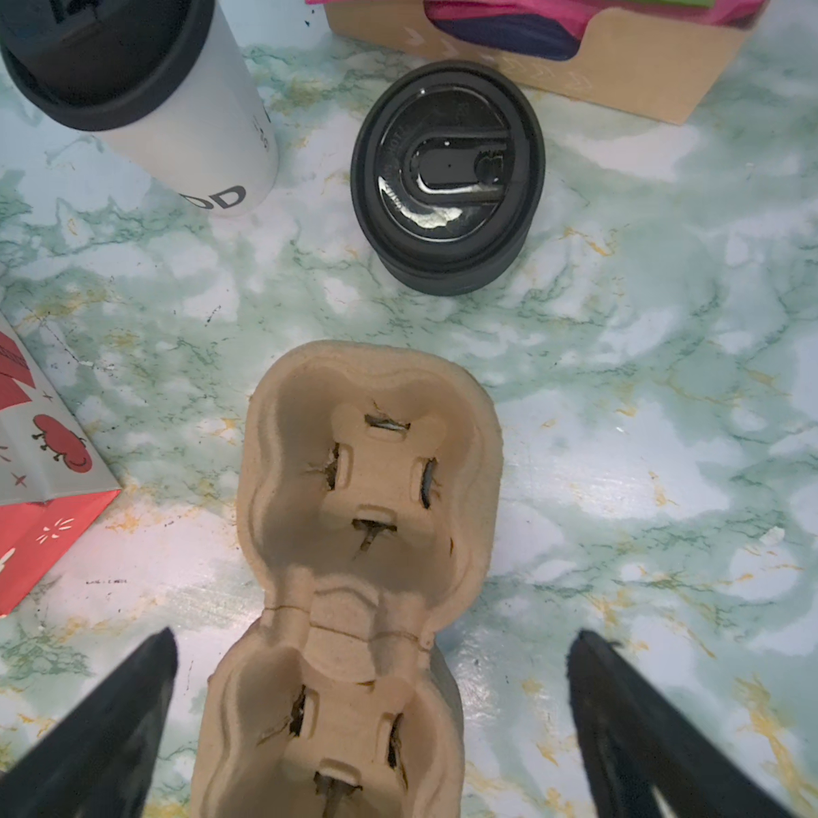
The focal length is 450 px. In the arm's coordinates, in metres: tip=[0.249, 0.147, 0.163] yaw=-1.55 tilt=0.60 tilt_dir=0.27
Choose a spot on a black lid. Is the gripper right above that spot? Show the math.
Black lid: at (448, 163)
Spot straight below the gripper: (406, 545)
Offset right in the image ≈ 0.022 m
Offset up in the image ≈ 0.155 m
Image right, in the arm's axes = (cos(yaw), sin(yaw)) = (cos(-1.55), sin(-1.55)) = (0.021, -1.000)
Image up, in the arm's axes = (-sin(yaw), cos(yaw)) = (1.000, 0.021)
Move = offset right * image right + offset up * image up = 0.022 * (0.021, -1.000) + 0.155 * (1.000, 0.021) = (0.155, -0.019) m
New position = tip + move = (0.249, 0.147) + (0.155, -0.019) = (0.404, 0.128) m
Length of the move = sqrt(0.155^2 + (-0.019)^2) = 0.156 m
Lined up (within 0.02 m)? 0.156 >= 0.02, so no
